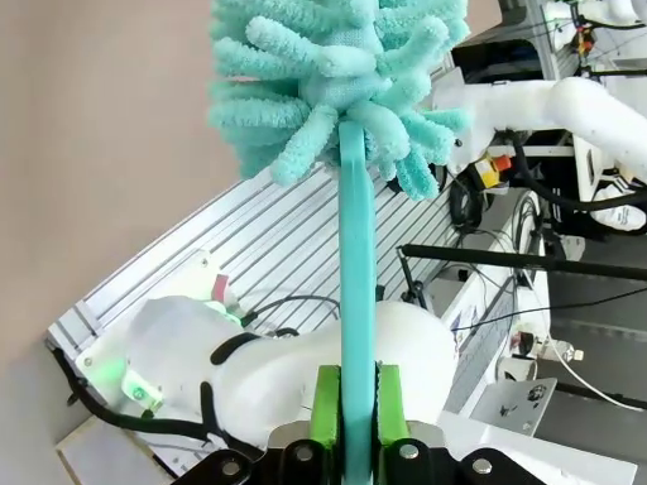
The teal fluffy duster at (331, 58) is how far from the camera? [m] Reply in plain English.
That's 0.12m.
Give me the range from the camera to pixel (608, 375). [m] Reply in plain English.
Roughly 2.44m from the viewpoint.
In this picture, how far from the camera is pixel (560, 158)? [m] Reply in plain English.
It's 2.06m away.
Give me the depth of pixel (9, 445). [m] Reply in plain English.
Roughly 1.03m from the viewpoint.
